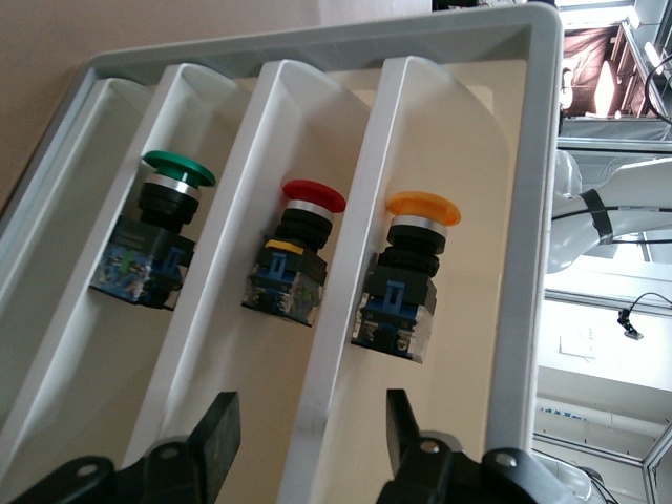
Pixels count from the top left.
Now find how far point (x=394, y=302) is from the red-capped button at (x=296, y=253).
Roughly 0.060m.

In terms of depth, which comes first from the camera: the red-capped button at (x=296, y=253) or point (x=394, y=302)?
Point (x=394, y=302), by the look of it.

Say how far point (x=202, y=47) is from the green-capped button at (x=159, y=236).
My estimate is 0.118m.

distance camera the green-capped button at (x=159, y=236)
It's about 0.199m away.

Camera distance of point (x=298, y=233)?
Close to 0.221m.

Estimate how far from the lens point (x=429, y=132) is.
0.208m from the camera.

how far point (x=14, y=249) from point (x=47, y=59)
Roughly 0.119m.

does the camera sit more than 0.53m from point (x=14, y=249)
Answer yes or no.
No

